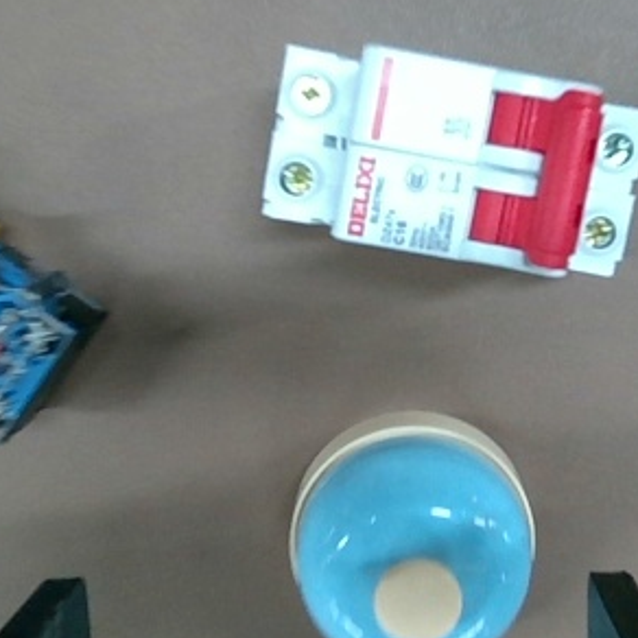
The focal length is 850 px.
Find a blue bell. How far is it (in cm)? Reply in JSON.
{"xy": [411, 575], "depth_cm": 19.1}
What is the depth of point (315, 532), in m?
0.196
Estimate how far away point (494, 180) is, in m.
0.151
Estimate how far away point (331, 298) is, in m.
0.221
